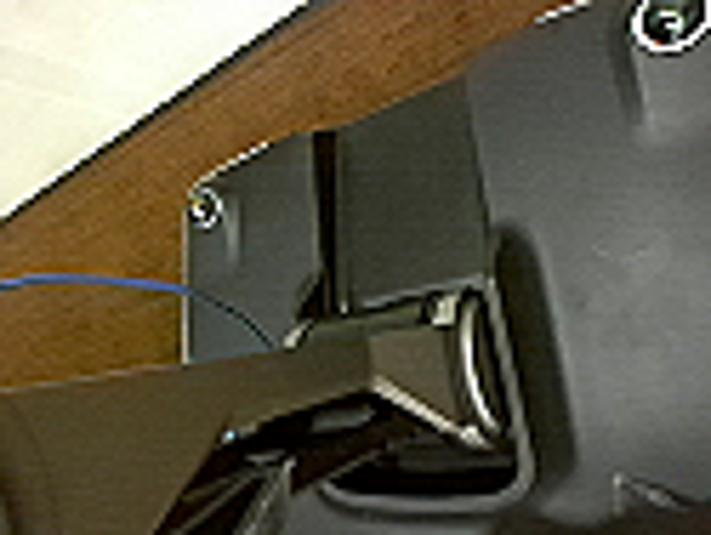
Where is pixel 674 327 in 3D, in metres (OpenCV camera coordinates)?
(0.234, 0.044, 0.368)

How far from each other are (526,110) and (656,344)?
0.223 metres

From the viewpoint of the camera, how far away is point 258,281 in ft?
2.009

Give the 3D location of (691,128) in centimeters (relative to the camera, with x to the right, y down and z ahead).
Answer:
(25.5, -10.6, 38.1)

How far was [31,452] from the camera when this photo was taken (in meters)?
0.142

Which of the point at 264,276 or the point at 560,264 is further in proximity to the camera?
the point at 264,276

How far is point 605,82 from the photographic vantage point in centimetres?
41.8

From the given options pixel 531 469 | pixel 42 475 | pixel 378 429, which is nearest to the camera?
pixel 42 475

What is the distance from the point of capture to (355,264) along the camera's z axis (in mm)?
576

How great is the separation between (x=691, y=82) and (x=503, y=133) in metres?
0.146

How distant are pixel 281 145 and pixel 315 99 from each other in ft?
0.742

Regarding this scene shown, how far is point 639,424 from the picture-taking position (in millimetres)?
370

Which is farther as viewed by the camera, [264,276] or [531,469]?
[264,276]

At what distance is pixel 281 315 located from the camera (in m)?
0.583

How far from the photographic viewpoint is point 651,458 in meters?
0.364

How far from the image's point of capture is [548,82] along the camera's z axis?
0.442 metres

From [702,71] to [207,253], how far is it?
55.4cm

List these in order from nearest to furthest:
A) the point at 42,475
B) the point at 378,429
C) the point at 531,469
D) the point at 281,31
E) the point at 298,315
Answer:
the point at 42,475 → the point at 378,429 → the point at 531,469 → the point at 298,315 → the point at 281,31

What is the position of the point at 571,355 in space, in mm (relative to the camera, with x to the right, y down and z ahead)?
(170, 69, 397)

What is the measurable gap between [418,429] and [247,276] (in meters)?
0.335

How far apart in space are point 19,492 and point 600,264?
0.388 meters

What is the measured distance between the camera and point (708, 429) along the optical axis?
1.143 ft

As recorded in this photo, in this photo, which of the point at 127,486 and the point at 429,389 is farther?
the point at 429,389
